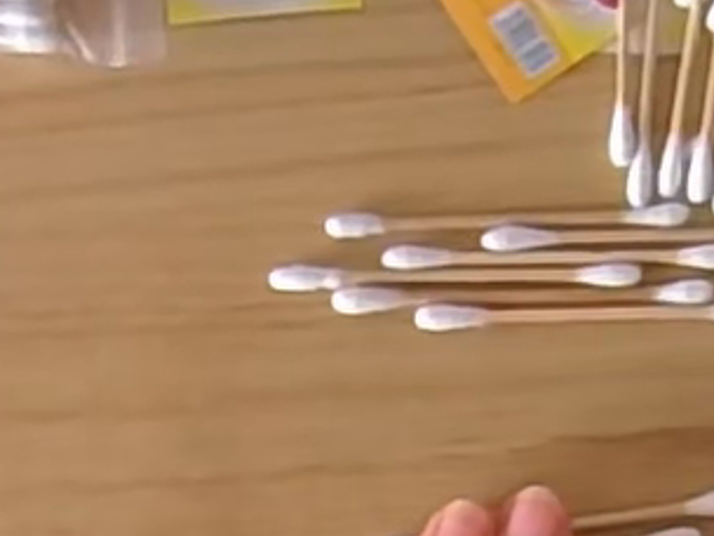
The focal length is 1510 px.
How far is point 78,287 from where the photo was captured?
29.5 centimetres

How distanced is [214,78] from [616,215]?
0.084 metres

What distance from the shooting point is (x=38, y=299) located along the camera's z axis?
0.967ft

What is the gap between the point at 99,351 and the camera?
0.960 ft

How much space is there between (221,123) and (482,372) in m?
0.071

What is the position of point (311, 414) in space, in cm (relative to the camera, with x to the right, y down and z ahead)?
(-0.9, 2.8, 29.2)

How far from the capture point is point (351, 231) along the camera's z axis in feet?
0.970

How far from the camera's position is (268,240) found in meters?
0.295

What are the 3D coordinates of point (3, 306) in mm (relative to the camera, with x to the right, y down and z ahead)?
(-68, 8, 295)

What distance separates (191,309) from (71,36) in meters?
0.057

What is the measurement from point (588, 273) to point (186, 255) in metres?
0.079

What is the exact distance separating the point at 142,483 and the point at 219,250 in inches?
1.85

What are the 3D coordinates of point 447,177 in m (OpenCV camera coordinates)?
(0.018, -0.018, 0.299)

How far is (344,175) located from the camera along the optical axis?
298 millimetres

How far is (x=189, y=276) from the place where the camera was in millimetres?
295

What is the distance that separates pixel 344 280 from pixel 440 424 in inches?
1.32

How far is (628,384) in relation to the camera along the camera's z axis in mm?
295

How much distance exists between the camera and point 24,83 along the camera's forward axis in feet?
0.987
